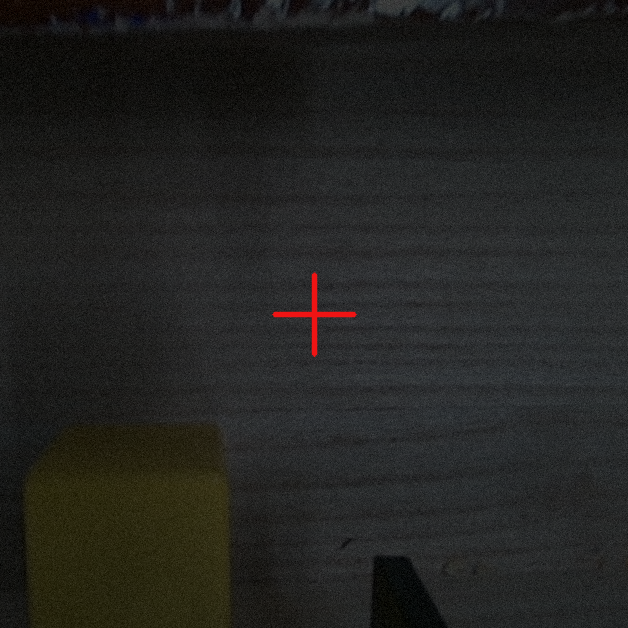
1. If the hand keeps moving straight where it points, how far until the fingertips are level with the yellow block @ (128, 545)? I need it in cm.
1.1 centimetres
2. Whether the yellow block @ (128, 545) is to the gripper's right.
No
